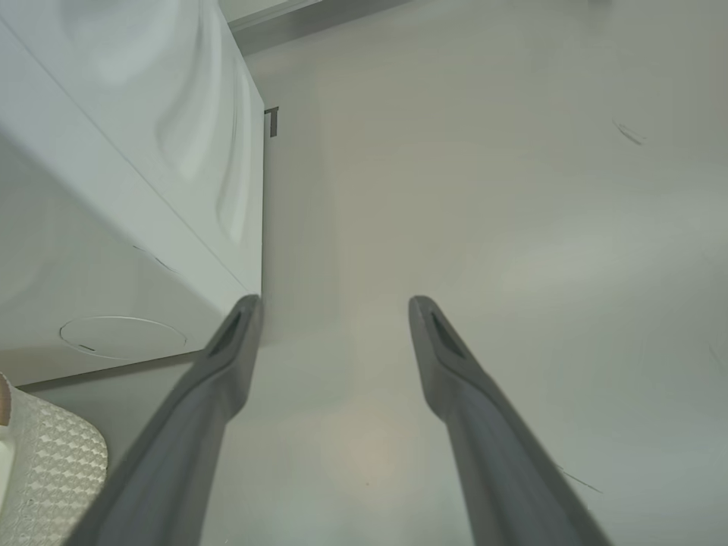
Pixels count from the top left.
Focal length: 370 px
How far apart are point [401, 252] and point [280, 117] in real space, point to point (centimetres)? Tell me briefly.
approx 39.5 cm

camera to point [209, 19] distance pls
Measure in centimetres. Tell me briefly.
Roughly 47.7 cm.

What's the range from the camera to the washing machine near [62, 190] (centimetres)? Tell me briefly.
Approximately 18.5 cm.

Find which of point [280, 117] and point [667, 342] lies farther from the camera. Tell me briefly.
Point [280, 117] is more distant.

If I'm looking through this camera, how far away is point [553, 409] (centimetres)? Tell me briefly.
30.3 cm or so.

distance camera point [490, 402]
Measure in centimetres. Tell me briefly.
Around 7.4 cm.

